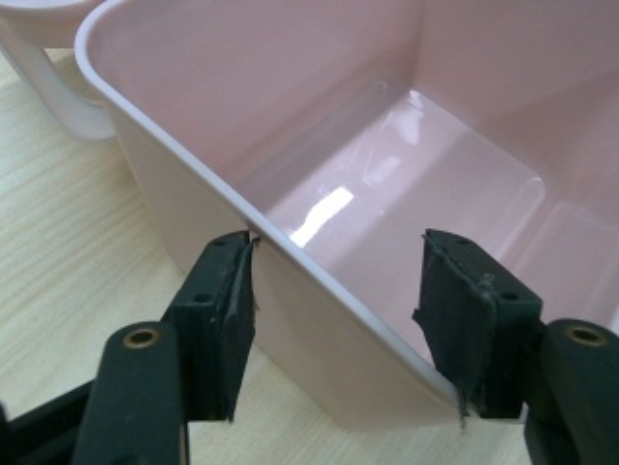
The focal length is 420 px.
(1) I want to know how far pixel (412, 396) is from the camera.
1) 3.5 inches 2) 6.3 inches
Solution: 1
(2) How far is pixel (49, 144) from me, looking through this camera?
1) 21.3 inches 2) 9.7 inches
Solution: 2
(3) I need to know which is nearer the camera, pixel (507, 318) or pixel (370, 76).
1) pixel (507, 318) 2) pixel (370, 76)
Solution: 1
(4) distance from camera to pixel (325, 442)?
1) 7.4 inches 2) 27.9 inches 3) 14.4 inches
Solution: 1
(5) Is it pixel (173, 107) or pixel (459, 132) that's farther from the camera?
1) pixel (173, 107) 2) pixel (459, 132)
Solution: 2
